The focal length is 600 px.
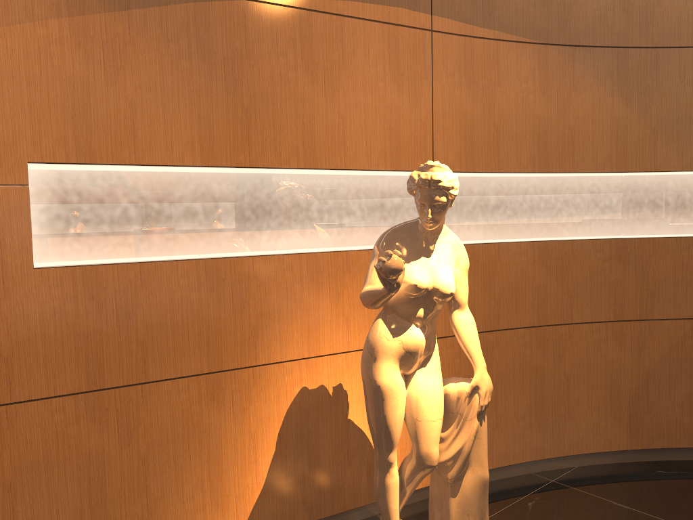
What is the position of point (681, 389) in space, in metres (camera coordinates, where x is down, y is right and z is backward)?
(0.82, 2.12, -3.80)

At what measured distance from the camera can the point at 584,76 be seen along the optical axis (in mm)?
3581

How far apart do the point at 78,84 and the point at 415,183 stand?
4.54ft

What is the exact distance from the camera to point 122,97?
244 cm

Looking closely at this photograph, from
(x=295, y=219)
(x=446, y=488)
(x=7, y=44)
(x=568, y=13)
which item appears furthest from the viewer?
(x=568, y=13)

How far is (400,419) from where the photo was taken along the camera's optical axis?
2516 mm

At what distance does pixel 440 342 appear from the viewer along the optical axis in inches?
132

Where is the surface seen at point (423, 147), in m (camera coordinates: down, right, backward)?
(-0.60, 0.42, -3.22)

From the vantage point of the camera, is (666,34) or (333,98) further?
(666,34)

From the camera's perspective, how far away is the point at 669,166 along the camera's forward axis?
369 centimetres

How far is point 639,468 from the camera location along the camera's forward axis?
149 inches

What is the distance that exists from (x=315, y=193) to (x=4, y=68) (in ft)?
4.48

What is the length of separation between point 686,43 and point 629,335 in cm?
181

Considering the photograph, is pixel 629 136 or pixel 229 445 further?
pixel 629 136

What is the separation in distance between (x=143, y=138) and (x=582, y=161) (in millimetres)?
2532

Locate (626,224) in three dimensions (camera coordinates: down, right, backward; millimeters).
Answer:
(-219, 1726, -3702)

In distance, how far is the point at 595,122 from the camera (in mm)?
3618

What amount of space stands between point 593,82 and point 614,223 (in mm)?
863

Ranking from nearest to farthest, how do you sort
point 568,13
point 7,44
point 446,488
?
1. point 7,44
2. point 446,488
3. point 568,13

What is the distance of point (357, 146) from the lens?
3.01 metres

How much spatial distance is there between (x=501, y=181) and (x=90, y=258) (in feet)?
7.35

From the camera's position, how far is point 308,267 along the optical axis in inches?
115

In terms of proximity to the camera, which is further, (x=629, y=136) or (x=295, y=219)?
(x=629, y=136)
